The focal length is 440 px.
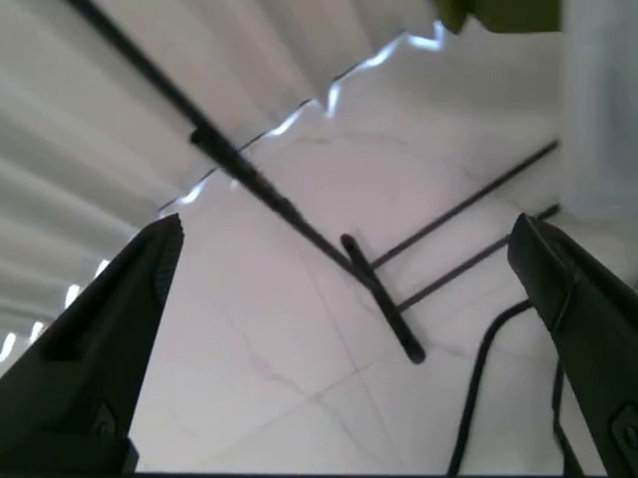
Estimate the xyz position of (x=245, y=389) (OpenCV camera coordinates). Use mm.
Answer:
(-209, 429, 1215)

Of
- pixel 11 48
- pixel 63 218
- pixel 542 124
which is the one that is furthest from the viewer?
pixel 63 218

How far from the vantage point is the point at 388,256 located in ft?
3.935

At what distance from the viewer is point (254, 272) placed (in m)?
1.360

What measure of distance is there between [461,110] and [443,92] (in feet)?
0.319

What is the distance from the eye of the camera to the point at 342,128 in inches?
56.95

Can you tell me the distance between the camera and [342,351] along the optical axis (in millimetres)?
1143

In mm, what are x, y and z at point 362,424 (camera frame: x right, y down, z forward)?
(106, 454, 1049)

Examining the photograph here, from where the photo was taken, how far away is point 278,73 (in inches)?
55.15

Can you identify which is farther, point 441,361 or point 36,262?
point 36,262

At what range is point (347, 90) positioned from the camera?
1.499 metres

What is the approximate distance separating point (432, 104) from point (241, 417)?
3.560 ft

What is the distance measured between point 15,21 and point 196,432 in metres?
1.131

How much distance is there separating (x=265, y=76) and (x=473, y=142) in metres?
0.682

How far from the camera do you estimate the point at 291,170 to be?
4.817ft

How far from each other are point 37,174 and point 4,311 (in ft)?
1.969

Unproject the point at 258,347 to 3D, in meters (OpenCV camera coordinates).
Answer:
(-0.176, 0.316, 1.251)

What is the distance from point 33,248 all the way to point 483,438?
56.82 inches

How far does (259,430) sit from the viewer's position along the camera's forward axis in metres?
1.148

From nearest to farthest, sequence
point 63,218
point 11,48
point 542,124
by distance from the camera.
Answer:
point 11,48
point 542,124
point 63,218

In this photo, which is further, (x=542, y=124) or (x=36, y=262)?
(x=36, y=262)

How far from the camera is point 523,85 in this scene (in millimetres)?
1238

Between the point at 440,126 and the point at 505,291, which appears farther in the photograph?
the point at 440,126
